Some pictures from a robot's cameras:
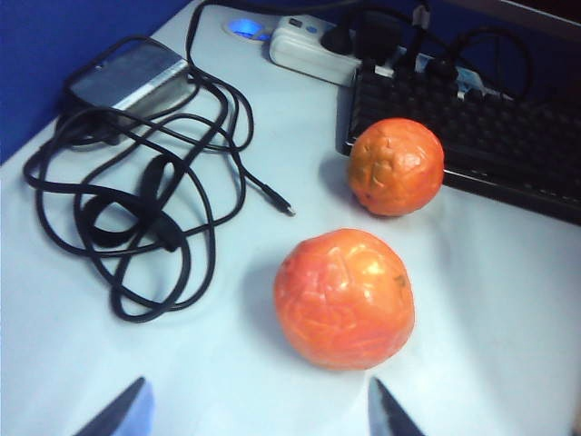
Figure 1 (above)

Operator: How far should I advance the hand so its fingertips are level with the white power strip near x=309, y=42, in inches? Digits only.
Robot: 17.4
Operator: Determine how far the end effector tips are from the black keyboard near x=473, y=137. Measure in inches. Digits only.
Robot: 14.8
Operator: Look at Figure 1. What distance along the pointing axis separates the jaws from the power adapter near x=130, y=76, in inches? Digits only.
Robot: 11.1
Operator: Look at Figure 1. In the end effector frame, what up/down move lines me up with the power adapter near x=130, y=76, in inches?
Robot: up 0.7
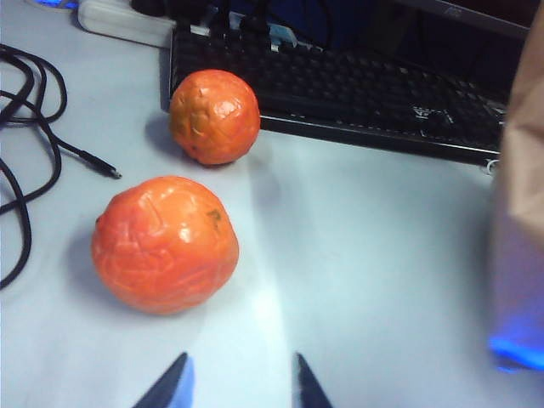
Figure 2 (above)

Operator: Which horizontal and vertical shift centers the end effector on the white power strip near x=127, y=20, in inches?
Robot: left 6.4 / up 1.9
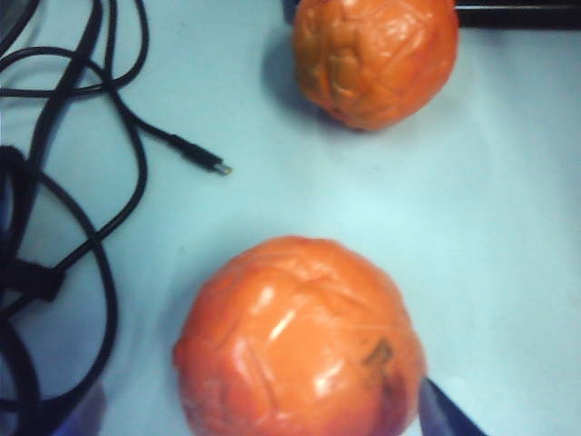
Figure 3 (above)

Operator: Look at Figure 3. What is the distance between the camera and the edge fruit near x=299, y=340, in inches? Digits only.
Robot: 4.0
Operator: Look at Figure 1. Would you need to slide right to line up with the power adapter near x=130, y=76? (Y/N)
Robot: N
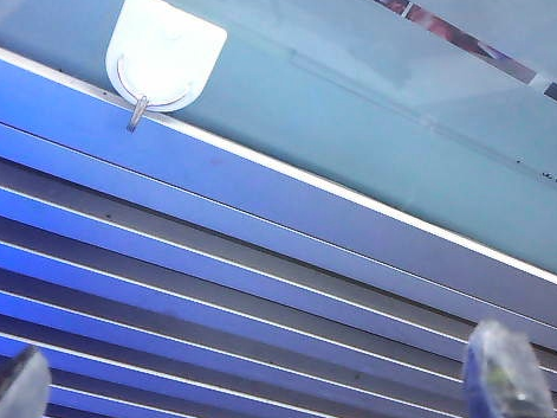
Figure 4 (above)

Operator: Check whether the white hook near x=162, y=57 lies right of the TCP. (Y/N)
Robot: N
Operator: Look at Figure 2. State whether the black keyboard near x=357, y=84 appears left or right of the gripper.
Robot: right
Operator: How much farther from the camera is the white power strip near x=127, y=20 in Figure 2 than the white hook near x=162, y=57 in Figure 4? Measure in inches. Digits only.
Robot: 4.6
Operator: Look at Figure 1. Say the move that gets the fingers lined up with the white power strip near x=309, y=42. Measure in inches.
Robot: right 0.7 / up 1.1
